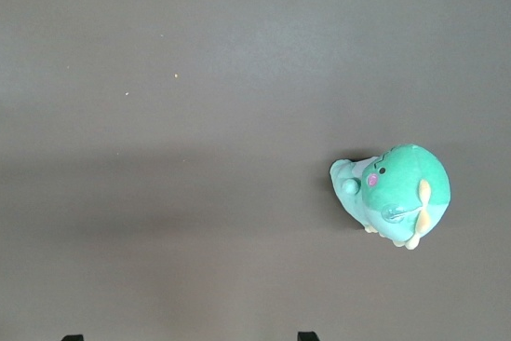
1. From this photo, how wide is the plush near (396, 192)?
(a) 0.154 metres
(b) 0.540 metres
(c) 0.083 metres
(d) 0.289 metres
a
